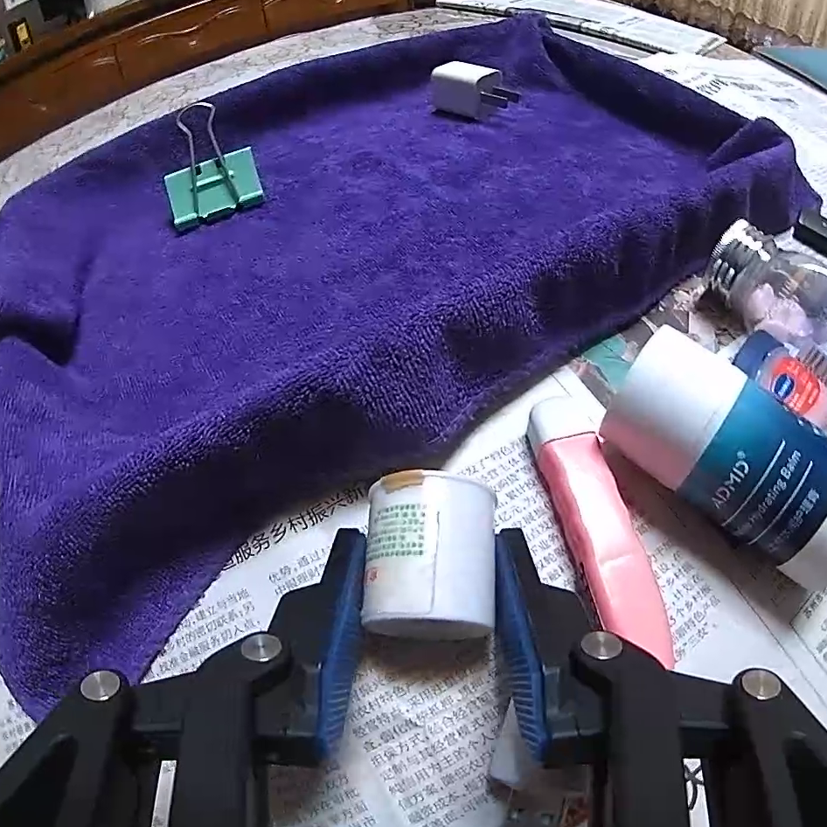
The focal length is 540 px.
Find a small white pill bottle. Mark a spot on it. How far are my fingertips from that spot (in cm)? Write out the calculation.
Where the fingertips would meet: at (426, 550), depth ≈ 13.1 cm
Small white pill bottle: at (431, 557), depth ≈ 10.0 cm
Ahead = object depth - fingertip depth = 10.0 - 13.1 = -3.1 cm
Right of the fingertips ≈ 0.1 cm
Down from the fingertips ≈ -0.7 cm
Total distance = sqrt(ahead^2 + right^2 + down^2) = sqrt((-3.1)^2 + 0.1^2 + (-0.7)^2) = 3.2 cm
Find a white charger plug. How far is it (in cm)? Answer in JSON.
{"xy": [462, 91], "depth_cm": 24.5}
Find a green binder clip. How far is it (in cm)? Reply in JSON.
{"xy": [216, 192], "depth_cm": 20.8}
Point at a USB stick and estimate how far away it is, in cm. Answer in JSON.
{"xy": [538, 820], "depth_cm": 8.9}
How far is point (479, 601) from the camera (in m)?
0.099
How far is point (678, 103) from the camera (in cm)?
23.0
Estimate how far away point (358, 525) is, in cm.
13.5
